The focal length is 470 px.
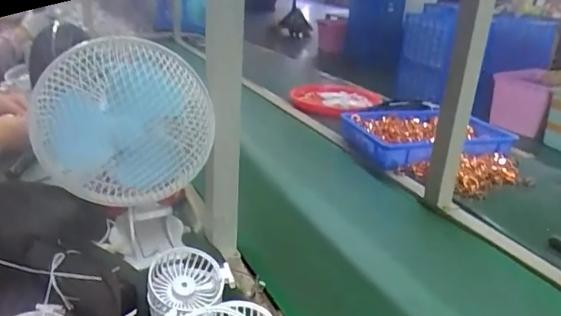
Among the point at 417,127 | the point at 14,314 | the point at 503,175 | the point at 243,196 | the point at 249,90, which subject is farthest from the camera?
the point at 249,90

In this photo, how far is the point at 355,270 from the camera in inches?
27.44

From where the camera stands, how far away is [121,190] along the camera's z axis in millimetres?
603

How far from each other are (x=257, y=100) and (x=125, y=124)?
1047 mm

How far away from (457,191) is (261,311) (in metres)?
0.544

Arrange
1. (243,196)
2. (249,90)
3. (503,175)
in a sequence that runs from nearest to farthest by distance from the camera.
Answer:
1. (243,196)
2. (503,175)
3. (249,90)

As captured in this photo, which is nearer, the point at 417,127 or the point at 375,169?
the point at 375,169

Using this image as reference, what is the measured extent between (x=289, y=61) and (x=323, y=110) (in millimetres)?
726

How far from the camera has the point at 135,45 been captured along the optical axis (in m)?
0.539

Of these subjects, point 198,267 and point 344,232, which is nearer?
point 198,267

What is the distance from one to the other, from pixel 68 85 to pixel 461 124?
0.640 m

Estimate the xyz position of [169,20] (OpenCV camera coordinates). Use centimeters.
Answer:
(-60.8, -75.3, 256.5)

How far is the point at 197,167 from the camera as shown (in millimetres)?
636

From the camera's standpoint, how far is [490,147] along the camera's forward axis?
107.5 cm

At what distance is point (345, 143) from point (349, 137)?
21 mm

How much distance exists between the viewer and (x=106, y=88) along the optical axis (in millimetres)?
536

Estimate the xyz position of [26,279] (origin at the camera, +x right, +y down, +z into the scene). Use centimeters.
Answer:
(-29.1, 13.9, 53.7)

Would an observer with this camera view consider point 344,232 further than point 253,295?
Yes

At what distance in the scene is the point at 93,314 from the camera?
0.524 m

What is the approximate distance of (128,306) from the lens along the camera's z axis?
1.734ft

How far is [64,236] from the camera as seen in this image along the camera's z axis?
1.917 ft

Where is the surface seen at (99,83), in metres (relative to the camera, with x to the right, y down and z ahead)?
(-0.205, -0.084, 0.534)

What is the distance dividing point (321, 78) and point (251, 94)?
0.353 m
